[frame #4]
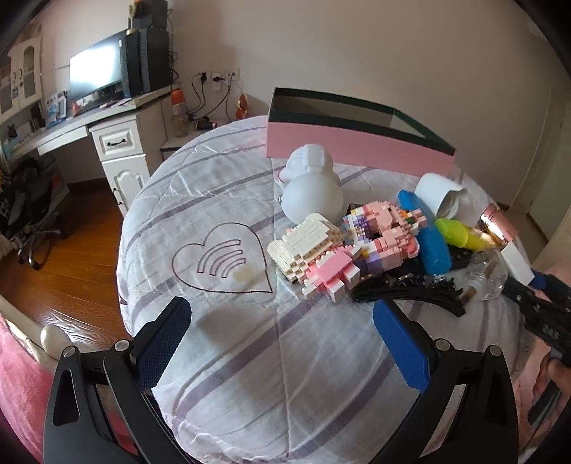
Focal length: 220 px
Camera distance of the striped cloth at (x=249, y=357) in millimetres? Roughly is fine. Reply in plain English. I'd say 98 millimeters.
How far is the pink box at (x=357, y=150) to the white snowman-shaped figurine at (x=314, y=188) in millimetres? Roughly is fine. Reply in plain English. Approximately 142 millimeters.
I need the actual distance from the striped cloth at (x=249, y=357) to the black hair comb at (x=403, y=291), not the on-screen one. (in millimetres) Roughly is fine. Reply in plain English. 101 millimeters
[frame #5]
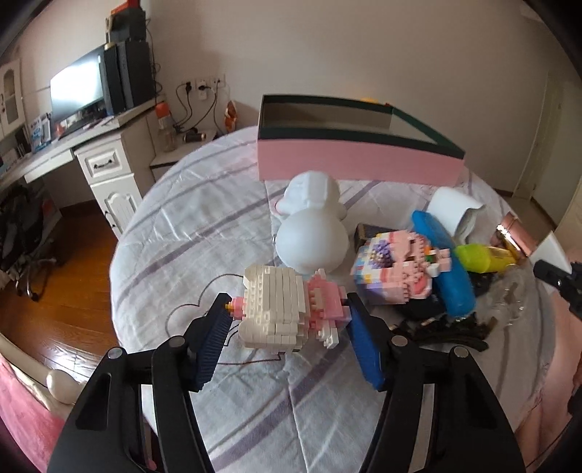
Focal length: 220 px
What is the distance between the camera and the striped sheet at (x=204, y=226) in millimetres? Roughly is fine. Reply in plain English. I'd estimate 177 millimeters.
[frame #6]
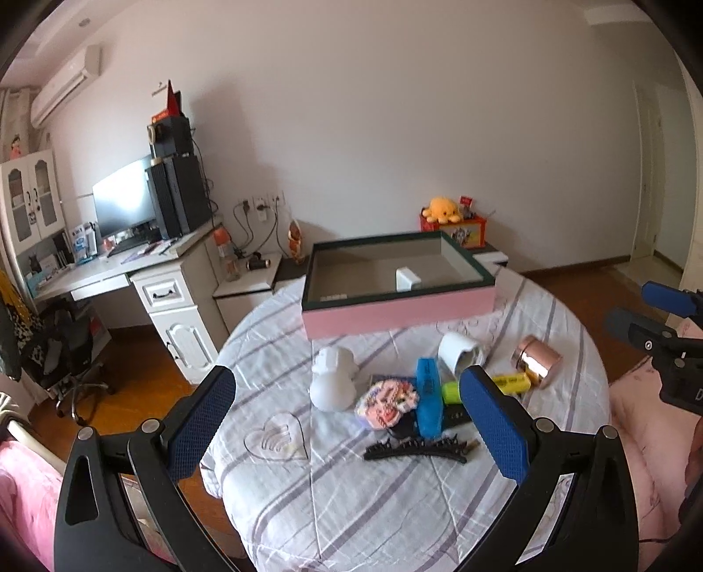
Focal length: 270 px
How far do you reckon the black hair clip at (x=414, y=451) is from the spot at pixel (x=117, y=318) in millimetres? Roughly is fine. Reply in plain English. Just about 2372 millimeters.
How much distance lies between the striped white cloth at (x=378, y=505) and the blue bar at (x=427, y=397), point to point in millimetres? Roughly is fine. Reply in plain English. About 109 millimeters, straight-line.
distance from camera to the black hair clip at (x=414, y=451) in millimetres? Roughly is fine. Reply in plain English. 200 millimeters, roughly.
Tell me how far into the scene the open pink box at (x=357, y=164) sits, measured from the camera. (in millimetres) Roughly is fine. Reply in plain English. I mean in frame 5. 230 millimeters, roughly.
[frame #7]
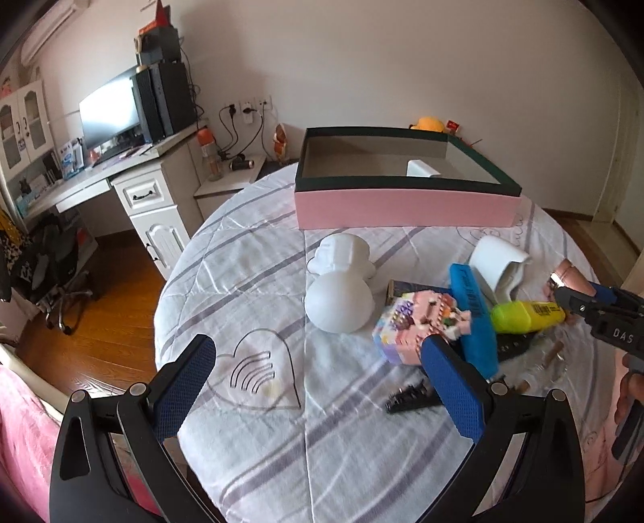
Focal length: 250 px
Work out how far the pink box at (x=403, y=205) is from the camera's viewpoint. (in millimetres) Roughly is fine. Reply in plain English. Looks like 243 millimeters.
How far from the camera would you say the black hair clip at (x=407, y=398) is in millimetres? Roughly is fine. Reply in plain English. 122 millimeters or so.
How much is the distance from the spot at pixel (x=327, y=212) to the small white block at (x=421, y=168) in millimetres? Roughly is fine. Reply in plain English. Estimated: 142 millimeters.
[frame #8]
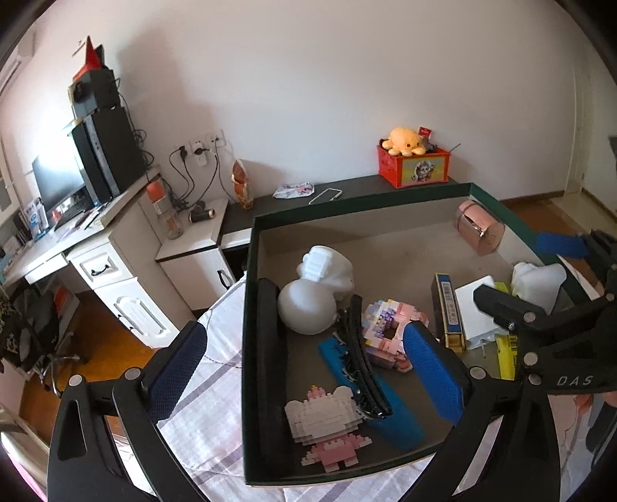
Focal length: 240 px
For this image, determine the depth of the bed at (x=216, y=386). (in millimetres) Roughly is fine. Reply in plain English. Looks like 161 millimeters.
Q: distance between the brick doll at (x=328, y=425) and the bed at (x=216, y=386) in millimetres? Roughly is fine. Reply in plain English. Looks like 99 millimeters.
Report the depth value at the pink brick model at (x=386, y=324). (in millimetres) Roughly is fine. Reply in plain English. 157 millimeters.
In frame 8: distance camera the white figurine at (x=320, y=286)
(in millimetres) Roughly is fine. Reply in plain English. Roughly 172 millimeters from the viewpoint.
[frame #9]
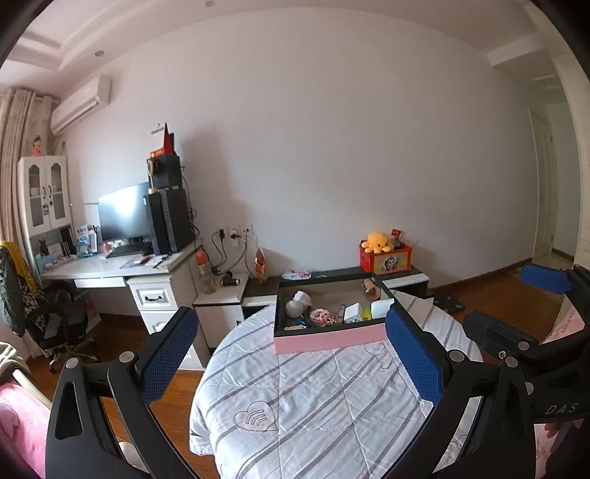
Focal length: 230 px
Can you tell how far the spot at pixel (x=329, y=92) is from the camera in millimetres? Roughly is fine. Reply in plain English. Looks like 1308 millimeters.
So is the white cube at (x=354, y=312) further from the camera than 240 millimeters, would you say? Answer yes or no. yes
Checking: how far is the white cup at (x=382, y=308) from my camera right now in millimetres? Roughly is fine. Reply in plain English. About 464 millimeters.
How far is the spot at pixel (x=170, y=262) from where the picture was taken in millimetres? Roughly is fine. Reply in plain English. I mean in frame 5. 149 millimeters or so.
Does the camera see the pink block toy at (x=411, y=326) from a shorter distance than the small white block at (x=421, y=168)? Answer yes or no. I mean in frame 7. yes
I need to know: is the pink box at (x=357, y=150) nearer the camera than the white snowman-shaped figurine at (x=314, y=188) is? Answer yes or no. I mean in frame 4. no
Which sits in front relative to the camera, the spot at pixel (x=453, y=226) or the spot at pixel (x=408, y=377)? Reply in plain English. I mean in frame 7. That's the spot at pixel (x=408, y=377).
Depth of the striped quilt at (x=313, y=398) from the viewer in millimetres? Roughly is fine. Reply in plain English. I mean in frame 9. Roughly 301 millimeters.
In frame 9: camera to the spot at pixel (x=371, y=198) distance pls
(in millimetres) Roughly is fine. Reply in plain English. 1486 millimeters from the camera.
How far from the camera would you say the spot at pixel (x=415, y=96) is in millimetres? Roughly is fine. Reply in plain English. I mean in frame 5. Somewhere near 1103 millimeters.
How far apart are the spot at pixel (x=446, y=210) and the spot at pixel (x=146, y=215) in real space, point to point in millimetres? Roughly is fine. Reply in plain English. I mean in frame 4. I get 296 millimeters.
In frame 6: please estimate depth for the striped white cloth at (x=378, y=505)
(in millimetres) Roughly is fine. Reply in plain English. About 164 millimeters from the camera.
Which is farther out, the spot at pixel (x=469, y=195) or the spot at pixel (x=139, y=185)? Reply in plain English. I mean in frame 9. The spot at pixel (x=469, y=195) is further.
